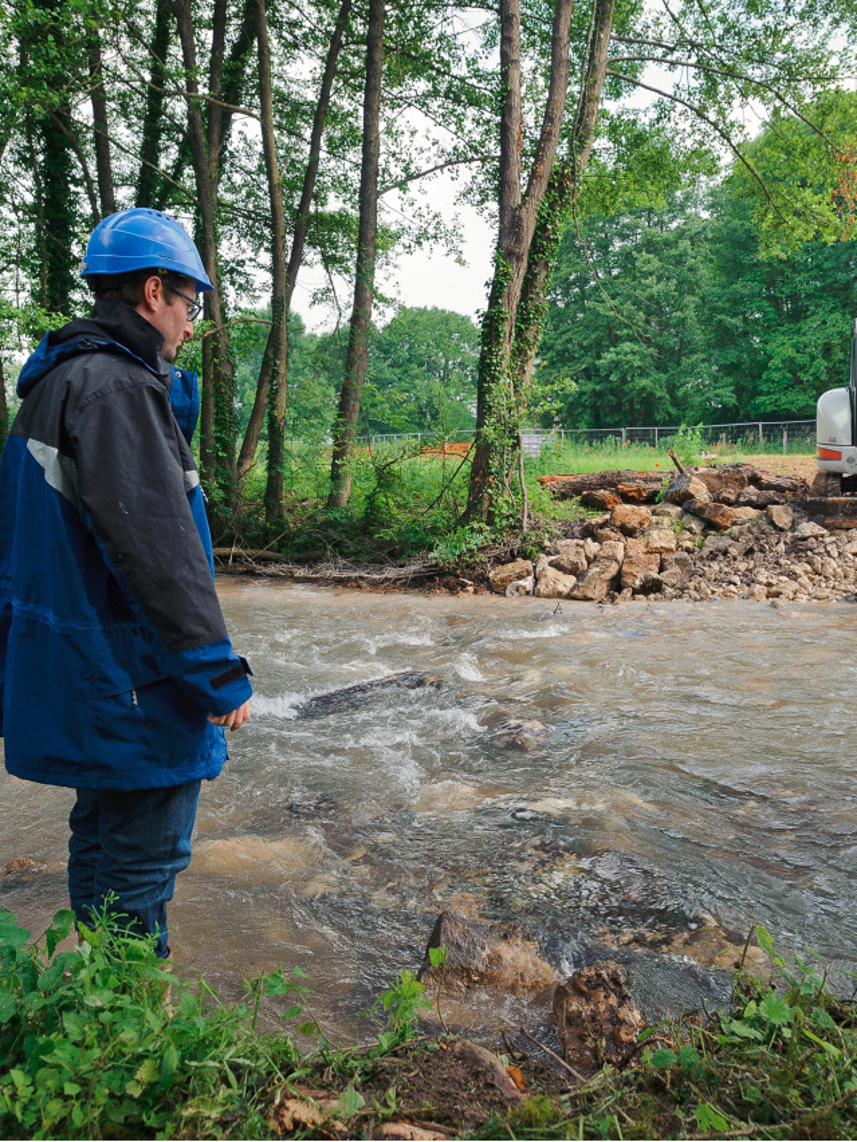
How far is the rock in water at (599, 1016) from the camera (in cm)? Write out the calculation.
Endpoints: (580, 969), (617, 1061)
Actual size ≈ 28.9 cm
Apparent size = sqrt((617 - 580)^2 + (1061 - 969)^2) = 99 px
Focal length ≈ 830 px
Depth = focal length * actual size / apparent size = 830 * 28.9 / 99 = 242.3 cm
